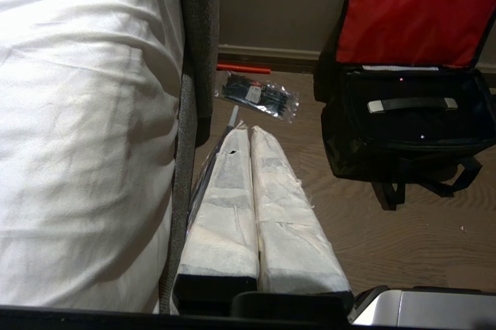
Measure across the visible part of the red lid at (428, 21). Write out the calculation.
Actual size ≈ 31.3 cm
Edge pixels: (343, 18), (492, 24)
Apparent size = √((492 − 343)² + (24 − 18)²) = 149 px
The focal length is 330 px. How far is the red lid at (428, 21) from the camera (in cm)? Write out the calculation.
Distance from the camera = focal length × actual size ÷ apparent size = 330 × 31.3 ÷ 149 = 69.3 cm
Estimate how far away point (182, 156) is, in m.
0.511
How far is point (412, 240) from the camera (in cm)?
73.9
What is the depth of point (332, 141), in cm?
79.3
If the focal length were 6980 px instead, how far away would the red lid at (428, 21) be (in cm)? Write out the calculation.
Distance from the camera = focal length × actual size ÷ apparent size = 6980 × 31.3 ÷ 149 = 1466.3 cm
